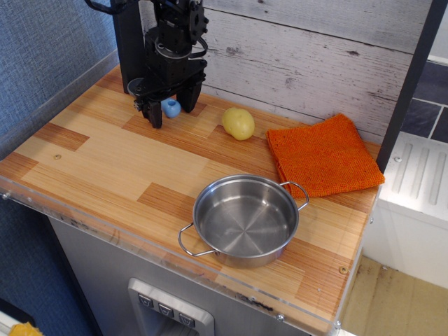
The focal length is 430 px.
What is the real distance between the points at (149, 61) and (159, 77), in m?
0.021
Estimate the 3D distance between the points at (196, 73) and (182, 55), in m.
0.069
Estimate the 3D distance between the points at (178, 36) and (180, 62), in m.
0.040
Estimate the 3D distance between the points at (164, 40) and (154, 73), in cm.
5.7
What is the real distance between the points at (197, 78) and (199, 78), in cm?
0.2
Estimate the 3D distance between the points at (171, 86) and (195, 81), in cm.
4.1
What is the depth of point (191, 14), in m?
0.404
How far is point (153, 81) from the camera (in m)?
0.485
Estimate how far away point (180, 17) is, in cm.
43.2
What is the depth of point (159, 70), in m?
0.480
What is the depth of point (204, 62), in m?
0.516
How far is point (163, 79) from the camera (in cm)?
48.3
